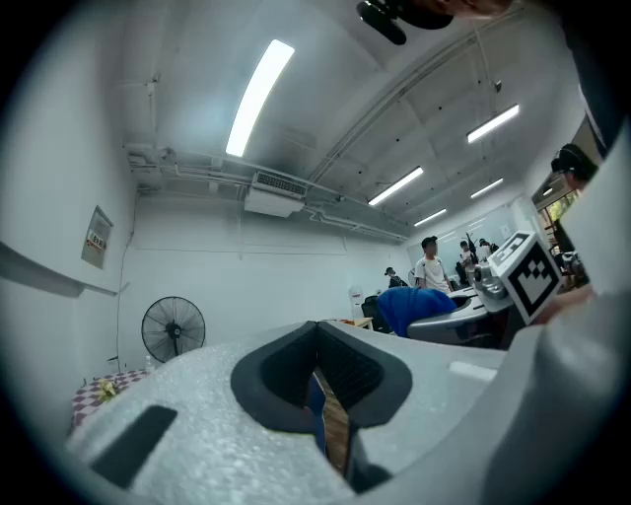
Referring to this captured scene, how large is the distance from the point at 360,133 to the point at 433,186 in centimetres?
351.3

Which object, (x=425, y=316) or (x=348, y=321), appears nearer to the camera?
(x=425, y=316)

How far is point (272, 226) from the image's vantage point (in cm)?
268.6

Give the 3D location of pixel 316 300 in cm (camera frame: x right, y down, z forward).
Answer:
(4.1, 99.8, 272.0)

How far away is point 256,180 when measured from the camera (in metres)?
1.851

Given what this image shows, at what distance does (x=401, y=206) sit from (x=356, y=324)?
449.0 cm

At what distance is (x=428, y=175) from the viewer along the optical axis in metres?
3.191

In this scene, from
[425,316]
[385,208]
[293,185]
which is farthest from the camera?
[385,208]

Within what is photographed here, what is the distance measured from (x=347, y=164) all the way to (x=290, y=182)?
4.436ft

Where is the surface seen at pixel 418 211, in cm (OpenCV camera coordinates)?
(387.5, -136.3, 479.6)

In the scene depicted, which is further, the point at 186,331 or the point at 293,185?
the point at 293,185

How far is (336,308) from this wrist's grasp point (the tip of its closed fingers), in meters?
3.103

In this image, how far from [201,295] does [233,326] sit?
0.611m

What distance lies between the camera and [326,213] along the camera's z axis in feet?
9.637

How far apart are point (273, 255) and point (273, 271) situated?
0.280 meters

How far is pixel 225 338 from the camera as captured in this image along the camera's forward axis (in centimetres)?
164.8

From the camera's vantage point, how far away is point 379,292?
3.992 metres

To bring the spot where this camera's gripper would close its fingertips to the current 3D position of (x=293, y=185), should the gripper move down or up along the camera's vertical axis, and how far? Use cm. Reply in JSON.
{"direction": "up", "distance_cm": 100.7}

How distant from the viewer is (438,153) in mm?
2477

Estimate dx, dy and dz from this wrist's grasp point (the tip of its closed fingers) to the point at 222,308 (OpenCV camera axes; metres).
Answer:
(-1.283, 0.780, 1.657)

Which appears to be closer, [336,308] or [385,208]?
[336,308]

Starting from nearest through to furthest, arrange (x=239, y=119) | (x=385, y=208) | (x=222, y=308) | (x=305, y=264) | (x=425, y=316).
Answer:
(x=425, y=316) → (x=239, y=119) → (x=222, y=308) → (x=305, y=264) → (x=385, y=208)

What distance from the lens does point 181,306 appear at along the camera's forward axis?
125.7 cm

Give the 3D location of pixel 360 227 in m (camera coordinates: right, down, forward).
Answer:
(1.192, -0.542, 3.761)

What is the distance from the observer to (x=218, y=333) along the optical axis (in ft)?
5.304

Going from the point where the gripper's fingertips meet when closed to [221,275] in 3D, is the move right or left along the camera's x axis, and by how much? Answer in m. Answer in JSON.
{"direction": "left", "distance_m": 1.348}

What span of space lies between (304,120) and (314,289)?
9.119 feet
